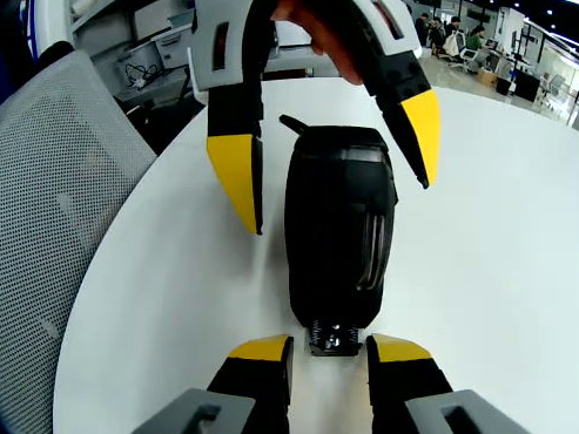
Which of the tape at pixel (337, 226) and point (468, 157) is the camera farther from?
Point (468, 157)
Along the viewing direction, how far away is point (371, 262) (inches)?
3.7 in
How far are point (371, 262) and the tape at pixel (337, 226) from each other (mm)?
20 mm
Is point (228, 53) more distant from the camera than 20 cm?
No
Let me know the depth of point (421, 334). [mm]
116 mm
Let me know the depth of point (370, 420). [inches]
3.5 in
